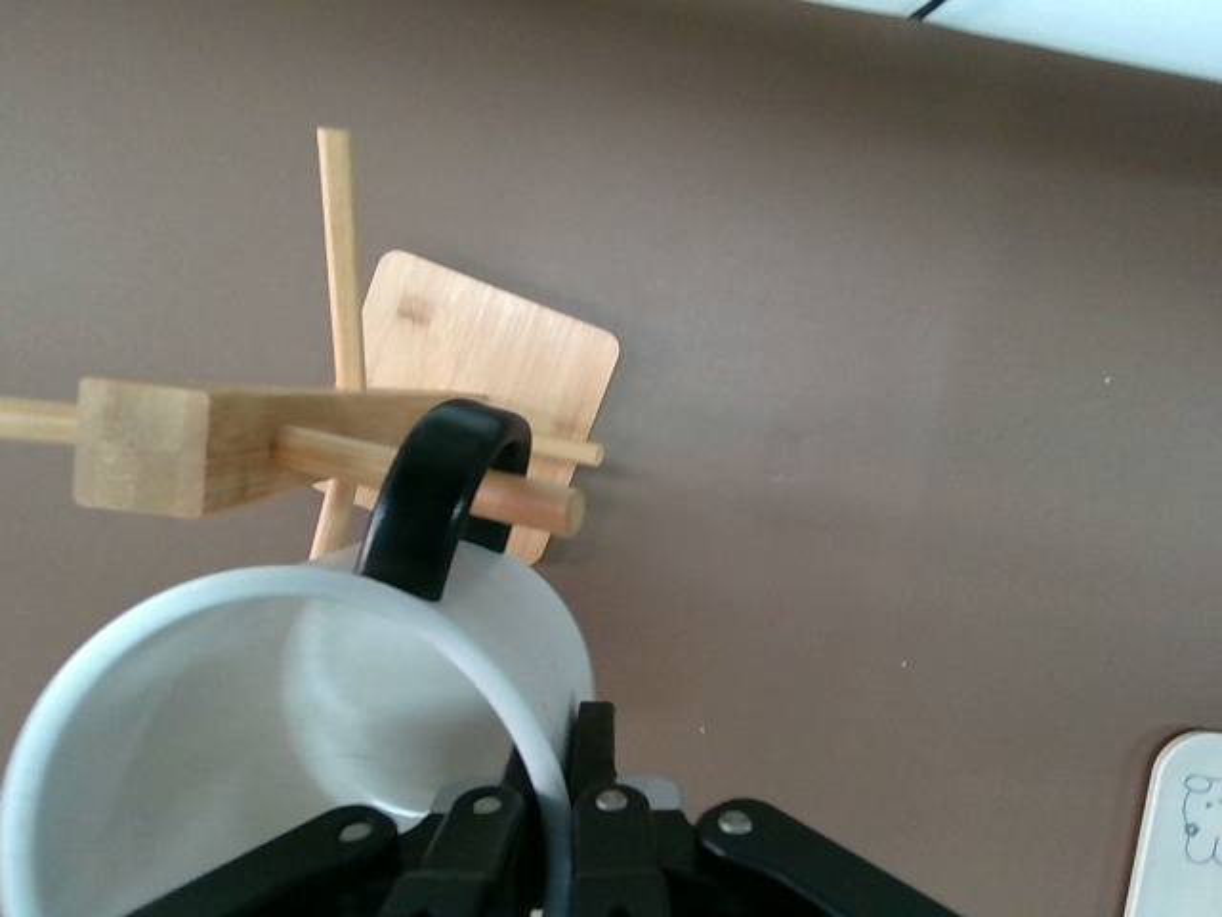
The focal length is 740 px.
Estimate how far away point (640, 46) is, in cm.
45.7
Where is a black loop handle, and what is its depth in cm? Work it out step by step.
Location: (461, 440)
Edge pixels: (417, 594), (480, 404)
Size in the image = √((480 - 417)² + (594 - 404)²) = 200 px
Actual size ≈ 3.9 cm
Depth = focal length · actual size / size in the image = 740 · 3.9 / 200 = 14.4 cm
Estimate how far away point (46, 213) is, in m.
0.461
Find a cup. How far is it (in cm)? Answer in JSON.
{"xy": [260, 698], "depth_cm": 17.2}
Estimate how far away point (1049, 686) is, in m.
0.497
